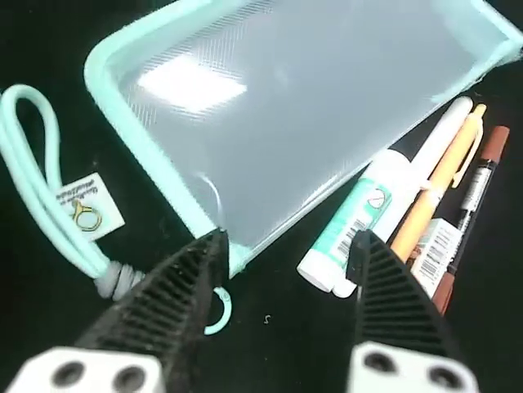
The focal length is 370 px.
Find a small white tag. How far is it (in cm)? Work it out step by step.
Location: (86, 200)
Endpoints: (75, 181), (104, 234)
Span in the image = √((104 − 75)² + (234 − 181)²) = 60 px
Actual span ≈ 3.1 cm
Distance from the camera = focal length × actual span ÷ span in the image = 370 × 3.1 ÷ 60 = 19.1 cm
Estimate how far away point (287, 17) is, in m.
0.22
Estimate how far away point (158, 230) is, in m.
0.19
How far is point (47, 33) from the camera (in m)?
0.20
